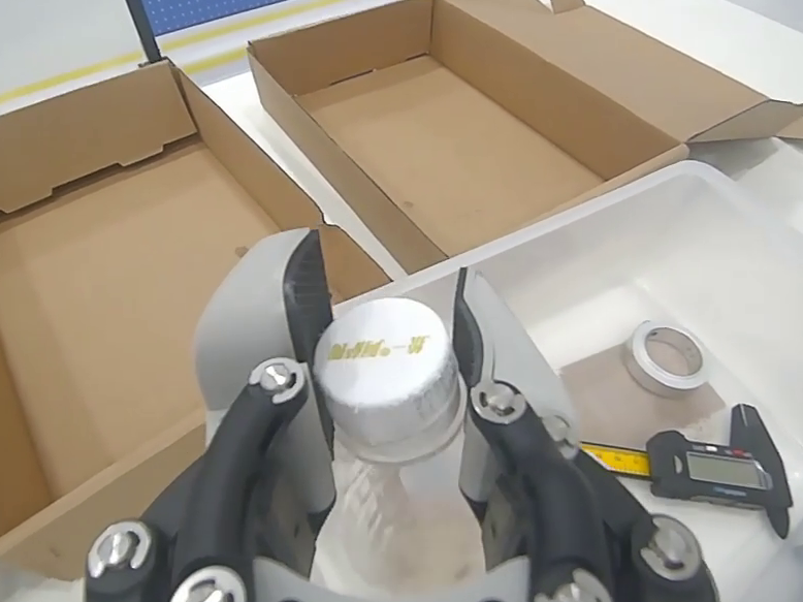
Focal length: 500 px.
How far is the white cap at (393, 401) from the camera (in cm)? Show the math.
Real size ≈ 3.9 cm
Edges: (367, 303), (410, 460)
Size in pixels = √((410 - 367)² + (460 - 303)²) = 163 px
Distance from the camera = focal length · real size / size in pixels = 500 · 3.9 / 163 = 12.0 cm
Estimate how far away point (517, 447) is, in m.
0.084
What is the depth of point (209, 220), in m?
0.391
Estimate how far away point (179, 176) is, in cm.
42.3
